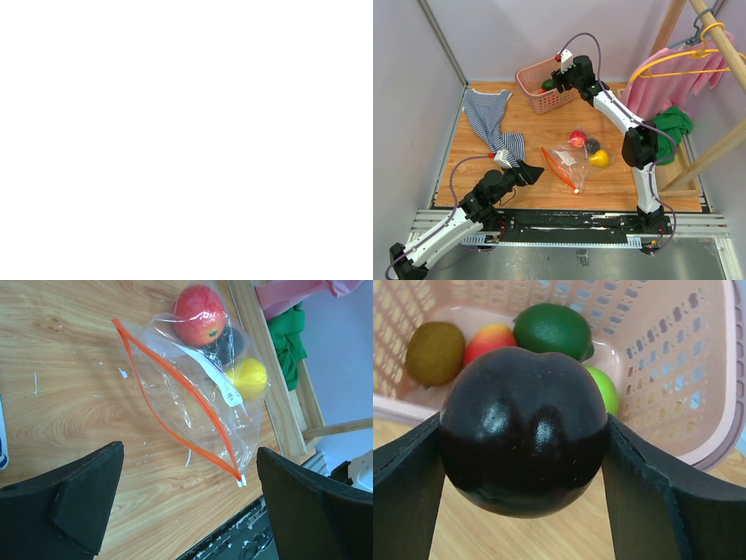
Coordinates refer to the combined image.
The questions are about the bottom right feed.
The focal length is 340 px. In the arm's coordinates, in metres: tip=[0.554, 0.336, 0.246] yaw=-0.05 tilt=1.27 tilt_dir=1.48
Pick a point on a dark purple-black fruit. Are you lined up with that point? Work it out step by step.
Dark purple-black fruit: pixel (523, 430)
Spot straight below the gripper: (525, 422)
Offset right in the picture ≈ -0.004 m
Offset up in the picture ≈ -0.013 m
Picture right, in the arm's axes = (cos(yaw), sin(yaw)) = (cos(-0.05), sin(-0.05)) = (0.999, -0.050)
Picture up, in the arm's axes = (-sin(yaw), cos(yaw)) = (0.050, 0.999)
Move = offset right × picture right + offset up × picture up = -0.004 × (0.999, -0.050) + (-0.013) × (0.050, 0.999) = (-0.005, -0.013) m
Target = tip + move = (0.554, 0.336) + (-0.005, -0.013) = (0.549, 0.323) m
Distance to move = √((-0.005)² + (-0.013)²) = 0.014 m
Lined up (within 0.02 m)? 0.014 < 0.02, so yes
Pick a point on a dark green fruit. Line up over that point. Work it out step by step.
Dark green fruit: pixel (553, 329)
Spot straight below the gripper: (525, 422)
Offset right in the picture ≈ 0.043 m
Offset up in the picture ≈ 0.140 m
Picture right, in the arm's axes = (cos(yaw), sin(yaw)) = (cos(-0.05), sin(-0.05)) = (0.999, -0.050)
Picture up, in the arm's axes = (-sin(yaw), cos(yaw)) = (0.050, 0.999)
Move = offset right × picture right + offset up × picture up = 0.043 × (0.999, -0.050) + 0.140 × (0.050, 0.999) = (0.050, 0.138) m
Target = tip + move = (0.554, 0.336) + (0.050, 0.138) = (0.604, 0.474) m
Distance to move = √(0.050² + 0.138²) = 0.147 m
Lined up before moving (within 0.02 m)? 0.147 ≥ 0.02, so no
